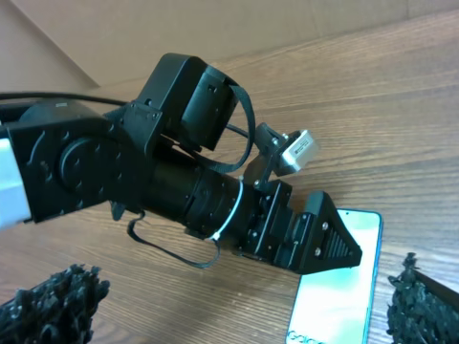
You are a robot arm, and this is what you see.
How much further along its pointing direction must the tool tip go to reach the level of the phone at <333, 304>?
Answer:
16.1 cm
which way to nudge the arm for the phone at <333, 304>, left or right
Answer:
Right
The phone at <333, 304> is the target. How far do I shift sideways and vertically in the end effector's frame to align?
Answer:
8.6 cm right / 18.6 cm down
